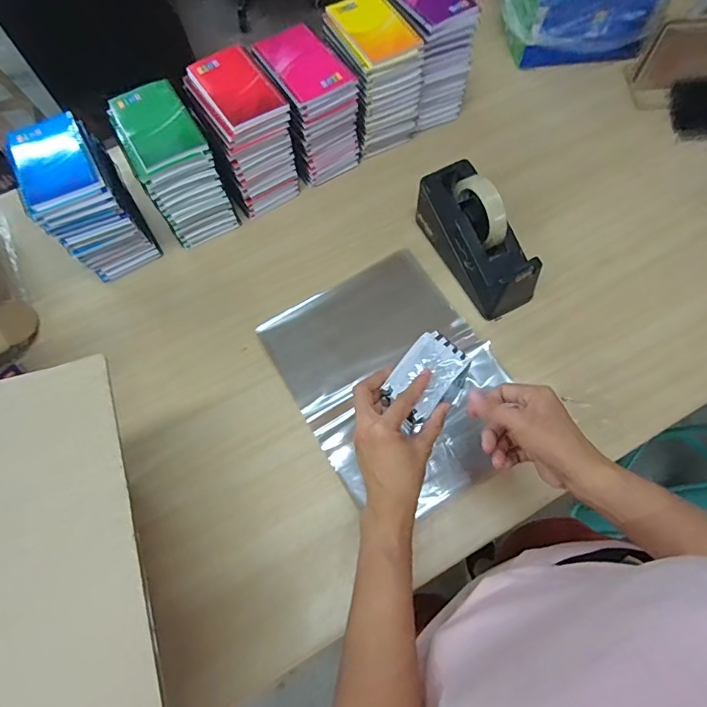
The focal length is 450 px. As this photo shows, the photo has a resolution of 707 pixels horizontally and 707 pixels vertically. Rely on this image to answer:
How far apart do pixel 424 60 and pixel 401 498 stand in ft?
1.966

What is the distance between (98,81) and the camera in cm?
198.1

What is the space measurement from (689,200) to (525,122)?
11.57 inches

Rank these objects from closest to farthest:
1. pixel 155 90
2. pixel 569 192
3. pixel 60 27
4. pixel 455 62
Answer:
pixel 155 90
pixel 455 62
pixel 569 192
pixel 60 27

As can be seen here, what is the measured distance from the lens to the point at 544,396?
0.407m

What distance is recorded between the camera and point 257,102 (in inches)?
23.00

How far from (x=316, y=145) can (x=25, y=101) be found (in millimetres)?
2351

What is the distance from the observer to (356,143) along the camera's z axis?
724 millimetres

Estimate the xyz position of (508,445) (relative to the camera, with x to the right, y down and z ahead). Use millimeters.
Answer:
(147, 88, 432)

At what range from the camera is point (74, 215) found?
565mm

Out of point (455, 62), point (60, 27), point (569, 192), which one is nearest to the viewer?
point (455, 62)

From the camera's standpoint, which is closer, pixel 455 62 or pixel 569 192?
pixel 455 62

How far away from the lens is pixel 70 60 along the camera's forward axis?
6.218 feet

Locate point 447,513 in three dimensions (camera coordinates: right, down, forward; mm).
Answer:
(113, 192, 545)

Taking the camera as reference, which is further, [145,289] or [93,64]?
[93,64]

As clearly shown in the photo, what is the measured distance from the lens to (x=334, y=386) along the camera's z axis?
24.56 inches

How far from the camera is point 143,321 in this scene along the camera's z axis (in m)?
0.676

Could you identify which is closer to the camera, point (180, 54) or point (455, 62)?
point (455, 62)

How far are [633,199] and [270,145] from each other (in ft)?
1.930

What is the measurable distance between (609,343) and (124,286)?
772 mm

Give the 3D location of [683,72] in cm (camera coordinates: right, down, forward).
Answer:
(56.5, -48.2, 77.7)

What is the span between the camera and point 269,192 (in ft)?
2.318

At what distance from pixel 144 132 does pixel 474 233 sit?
43.9 centimetres
